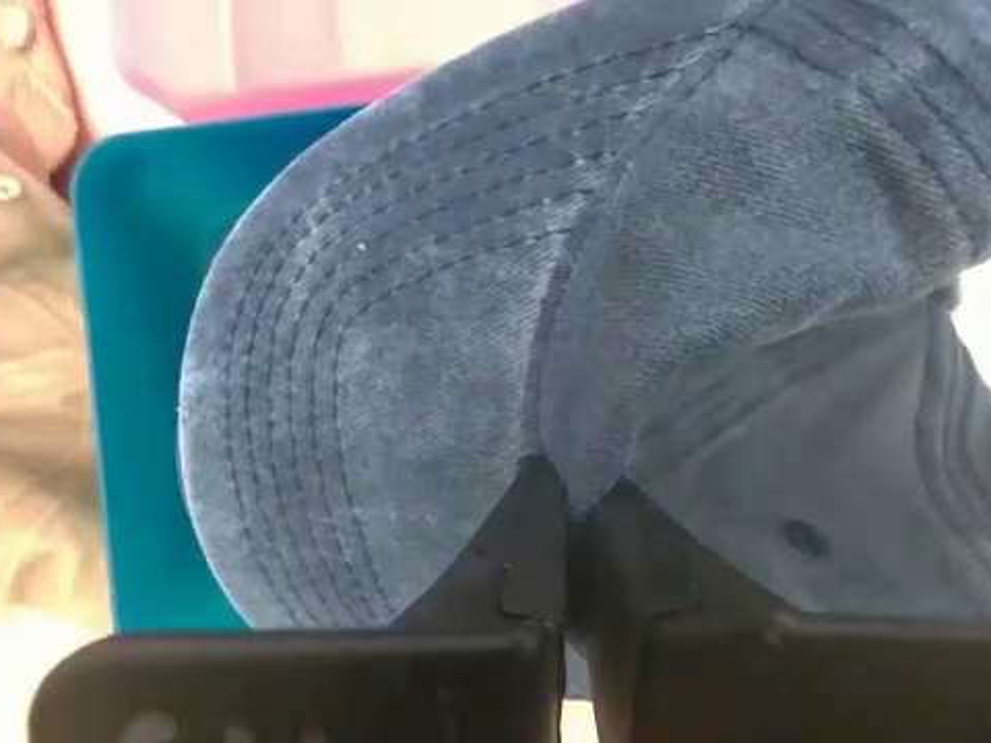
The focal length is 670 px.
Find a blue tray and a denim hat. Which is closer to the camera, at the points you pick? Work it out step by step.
Blue tray: at (166, 184), depth: about 24.5 cm
Denim hat: at (597, 265), depth: about 10.7 cm
Comparison: 10.7 < 24.5
Closer to the camera: denim hat
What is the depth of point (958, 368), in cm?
13.8
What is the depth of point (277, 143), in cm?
23.1
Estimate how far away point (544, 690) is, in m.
0.037
